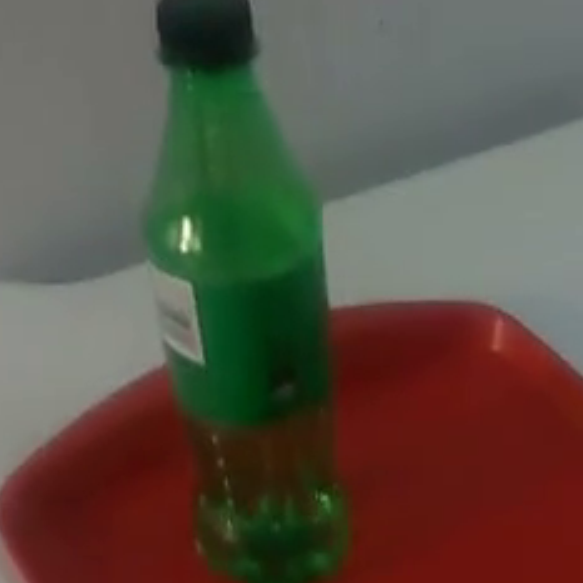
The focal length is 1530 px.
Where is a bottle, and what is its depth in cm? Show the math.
Location: (233, 211)
Edges: (155, 297), (323, 282)
Span in the image = √((323 − 155)² + (297 − 282)²) = 169 px
True span ≈ 5.6 cm
Distance = focal length × true span ÷ span in the image = 1530 × 5.6 ÷ 169 = 50.7 cm
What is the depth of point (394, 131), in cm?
86.7
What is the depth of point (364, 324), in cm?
70.3
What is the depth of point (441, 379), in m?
0.712
